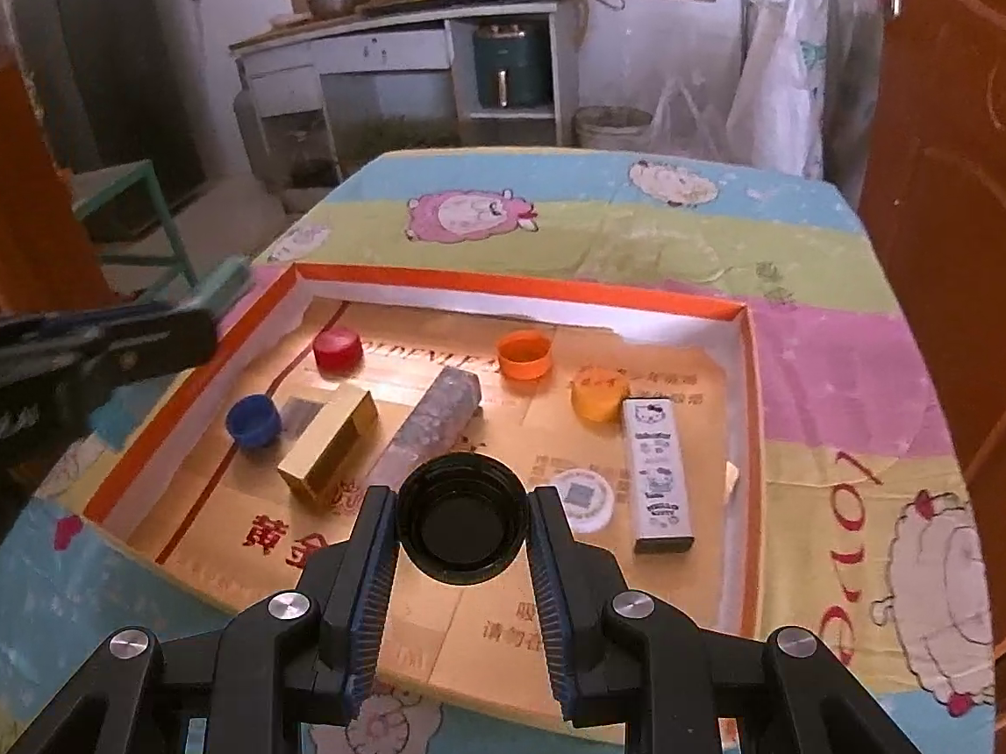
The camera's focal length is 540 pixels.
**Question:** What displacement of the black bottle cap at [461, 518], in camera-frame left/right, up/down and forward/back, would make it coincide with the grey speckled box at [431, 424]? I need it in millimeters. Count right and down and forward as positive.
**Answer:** (-15, -7, 126)

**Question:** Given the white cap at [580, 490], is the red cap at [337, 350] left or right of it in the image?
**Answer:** left

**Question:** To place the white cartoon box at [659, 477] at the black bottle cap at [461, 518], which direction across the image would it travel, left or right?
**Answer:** left

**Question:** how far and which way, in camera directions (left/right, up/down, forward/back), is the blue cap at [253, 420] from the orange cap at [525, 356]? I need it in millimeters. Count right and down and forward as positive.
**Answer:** (-148, 35, -28)

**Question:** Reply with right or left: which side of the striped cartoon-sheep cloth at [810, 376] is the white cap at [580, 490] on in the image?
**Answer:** left

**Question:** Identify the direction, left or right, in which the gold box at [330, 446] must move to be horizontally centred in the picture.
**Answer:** right

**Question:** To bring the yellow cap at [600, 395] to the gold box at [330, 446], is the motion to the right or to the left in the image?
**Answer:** left

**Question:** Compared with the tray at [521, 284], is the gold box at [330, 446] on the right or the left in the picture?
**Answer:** left

